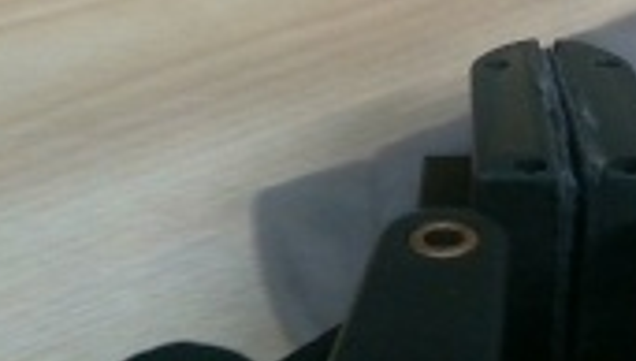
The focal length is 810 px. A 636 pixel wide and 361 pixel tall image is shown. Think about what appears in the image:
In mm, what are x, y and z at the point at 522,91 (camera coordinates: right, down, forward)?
(24, -10, 93)

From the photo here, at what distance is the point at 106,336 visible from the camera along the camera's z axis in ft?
0.412

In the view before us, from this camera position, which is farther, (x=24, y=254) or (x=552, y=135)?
(x=24, y=254)

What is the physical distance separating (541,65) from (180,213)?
2.38 inches

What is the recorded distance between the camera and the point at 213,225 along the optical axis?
0.427 feet

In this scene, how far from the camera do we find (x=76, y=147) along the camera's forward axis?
0.448 feet

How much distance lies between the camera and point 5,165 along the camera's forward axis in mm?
136

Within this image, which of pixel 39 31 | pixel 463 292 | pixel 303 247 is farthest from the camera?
pixel 39 31

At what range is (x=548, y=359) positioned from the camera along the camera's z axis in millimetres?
85

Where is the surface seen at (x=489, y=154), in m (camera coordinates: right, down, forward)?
(0.018, -0.003, 0.083)

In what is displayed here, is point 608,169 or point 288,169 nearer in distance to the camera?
point 608,169

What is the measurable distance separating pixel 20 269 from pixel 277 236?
1.47 inches

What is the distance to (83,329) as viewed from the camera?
126mm

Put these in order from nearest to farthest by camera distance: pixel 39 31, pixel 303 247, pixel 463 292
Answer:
pixel 463 292 < pixel 303 247 < pixel 39 31

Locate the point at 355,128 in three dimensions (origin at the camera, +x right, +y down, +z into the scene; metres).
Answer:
(0.006, -0.009, 0.134)

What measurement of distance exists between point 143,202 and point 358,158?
3.4 centimetres

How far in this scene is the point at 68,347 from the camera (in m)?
0.125

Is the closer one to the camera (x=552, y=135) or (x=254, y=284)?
(x=552, y=135)

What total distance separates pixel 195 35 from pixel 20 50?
1.11 inches

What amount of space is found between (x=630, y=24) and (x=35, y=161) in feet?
0.335

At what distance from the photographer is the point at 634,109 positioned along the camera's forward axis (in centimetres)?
8.6

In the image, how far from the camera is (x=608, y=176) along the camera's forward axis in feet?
0.249

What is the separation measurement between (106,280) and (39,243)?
0.039ft
